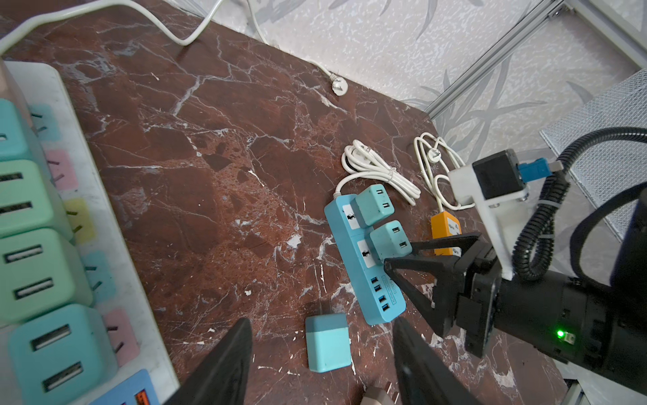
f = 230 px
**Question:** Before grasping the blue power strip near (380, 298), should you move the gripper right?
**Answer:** yes

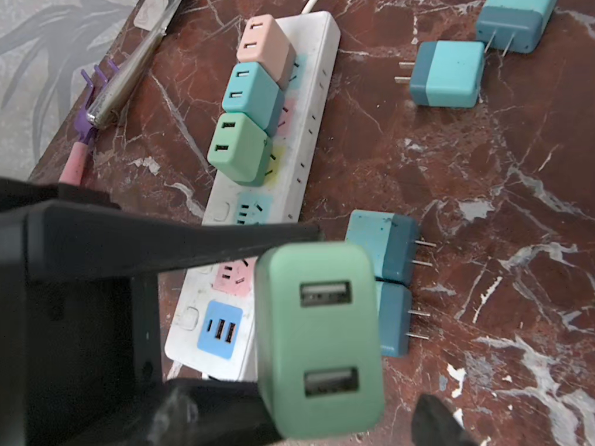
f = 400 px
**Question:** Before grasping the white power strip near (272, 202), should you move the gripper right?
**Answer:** no

